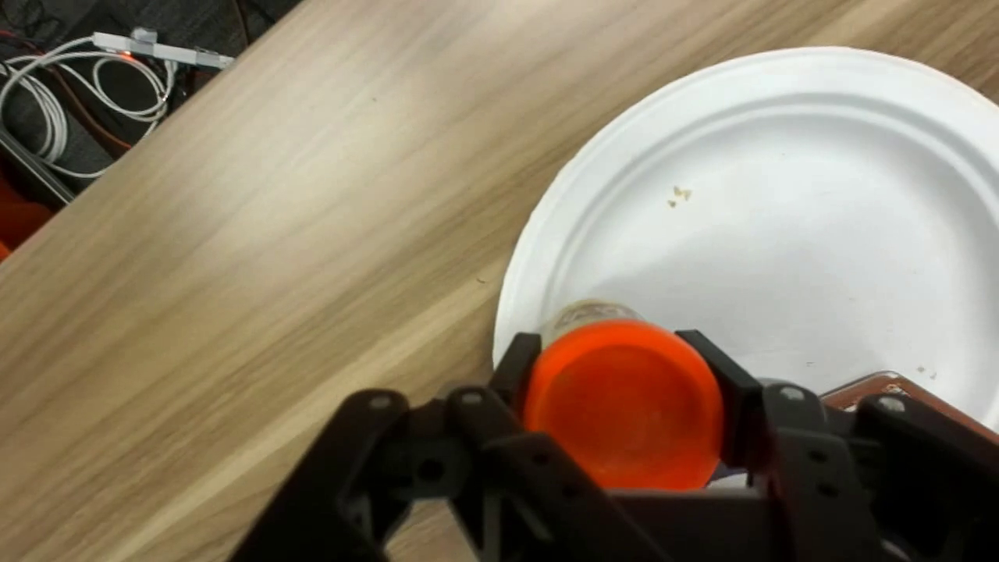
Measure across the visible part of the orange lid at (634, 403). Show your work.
True size ≈ 5.0 cm
Edge pixels: (525, 401), (724, 406)
Size in the image = √((724 − 525)² + (406 − 401)²) = 199 px
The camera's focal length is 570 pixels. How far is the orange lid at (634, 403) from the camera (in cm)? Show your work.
Distance from the camera = focal length × true size ÷ size in the image = 570 × 5.0 ÷ 199 = 14.3 cm
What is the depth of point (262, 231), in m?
0.228
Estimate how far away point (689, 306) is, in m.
0.230
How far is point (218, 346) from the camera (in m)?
0.240
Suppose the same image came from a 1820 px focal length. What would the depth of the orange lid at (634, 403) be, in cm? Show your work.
Distance from the camera = focal length × true size ÷ size in the image = 1820 × 5.0 ÷ 199 = 45.7 cm
